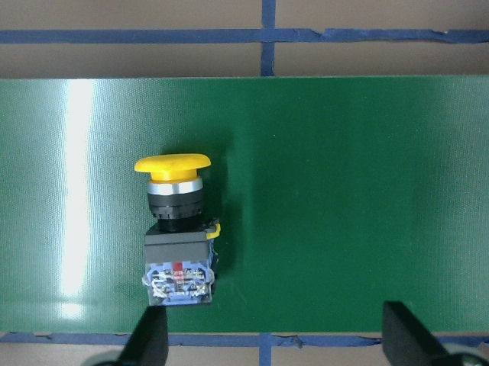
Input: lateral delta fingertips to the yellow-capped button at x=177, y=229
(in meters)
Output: Close to 0.046 metres to the left.
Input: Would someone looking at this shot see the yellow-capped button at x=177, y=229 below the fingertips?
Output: No.
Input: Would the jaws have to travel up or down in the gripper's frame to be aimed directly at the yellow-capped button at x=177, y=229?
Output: It's up.
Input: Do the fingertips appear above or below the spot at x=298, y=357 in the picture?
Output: The fingertips appear above the spot at x=298, y=357 in the picture.
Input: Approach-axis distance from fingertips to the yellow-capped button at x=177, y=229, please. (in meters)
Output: 0.022 metres from the fingertips.
